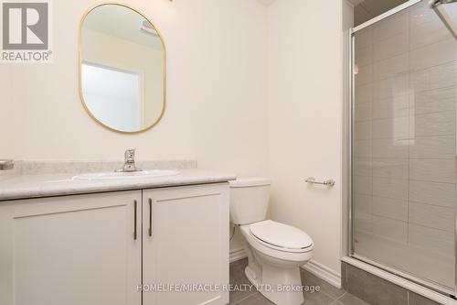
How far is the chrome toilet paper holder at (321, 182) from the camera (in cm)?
156.2
